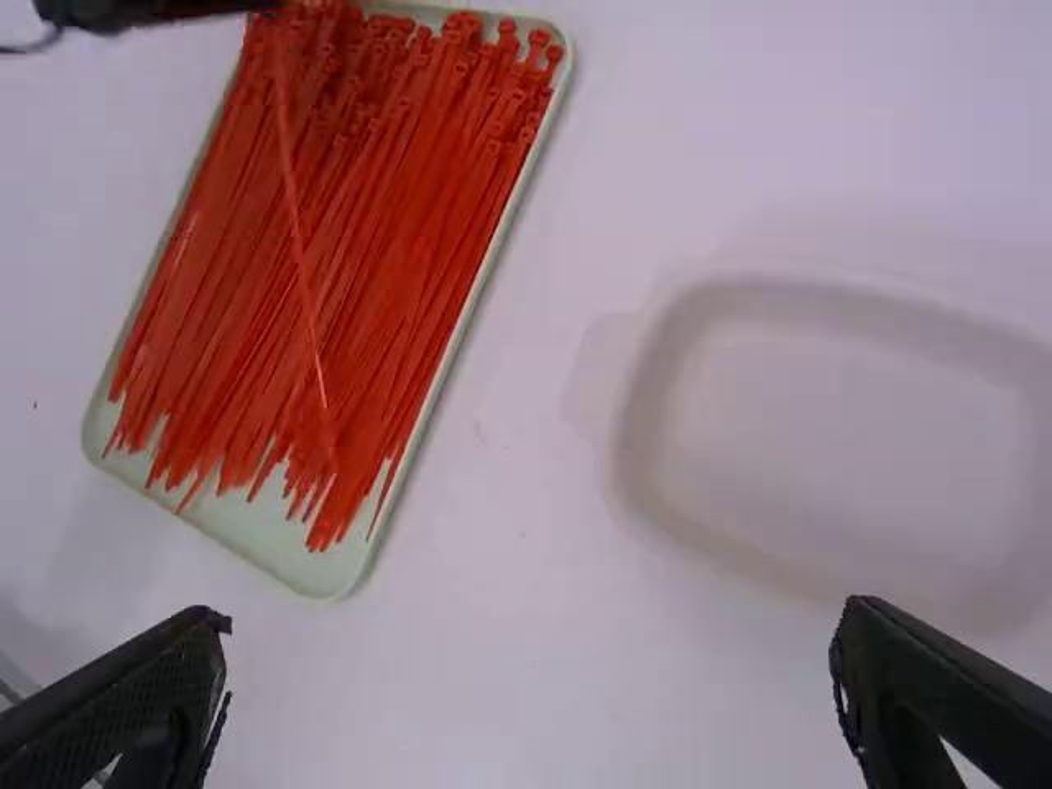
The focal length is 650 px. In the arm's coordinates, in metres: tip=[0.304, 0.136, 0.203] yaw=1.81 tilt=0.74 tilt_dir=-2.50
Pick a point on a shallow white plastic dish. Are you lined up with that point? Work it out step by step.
Shallow white plastic dish: pixel (253, 530)
Where the gripper would land if it went straight down: (700, 570)
Gap right in the image ≈ -0.273 m
Gap up in the image ≈ 0.024 m
Image right, in the arm's axes = (cos(yaw), sin(yaw)) = (cos(1.81), sin(1.81)) = (-0.237, 0.972)
Image up, in the arm's axes = (-sin(yaw), cos(yaw)) = (-0.972, -0.237)
Move = gap right × image right + gap up × image up = -0.273 × (-0.237, 0.972) + 0.024 × (-0.972, -0.237) = (0.041, -0.271) m
Target = tip + move = (0.304, 0.136) + (0.041, -0.271) = (0.345, -0.135) m
Length of the move = √(0.041² + (-0.271)²) = 0.274 m
Lined up (within 0.02 m)? 0.274 ≥ 0.02, so no
